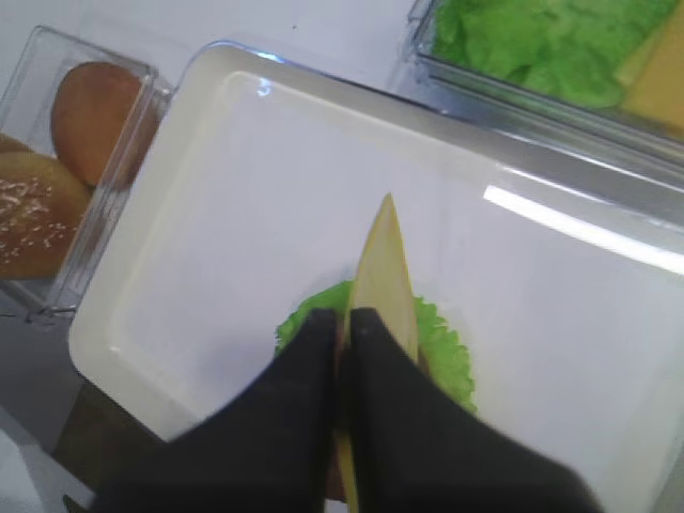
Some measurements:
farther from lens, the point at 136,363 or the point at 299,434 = the point at 136,363
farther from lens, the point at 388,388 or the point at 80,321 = the point at 80,321
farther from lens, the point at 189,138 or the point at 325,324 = the point at 189,138
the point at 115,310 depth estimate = 38.3 cm
